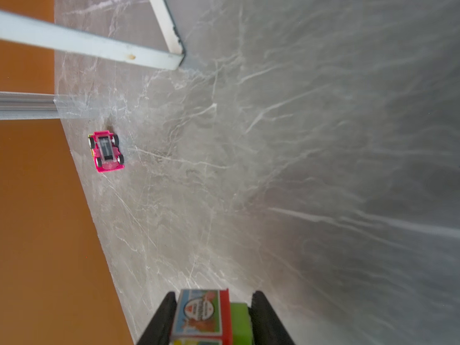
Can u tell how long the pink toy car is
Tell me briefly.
Roughly 0.045 m.
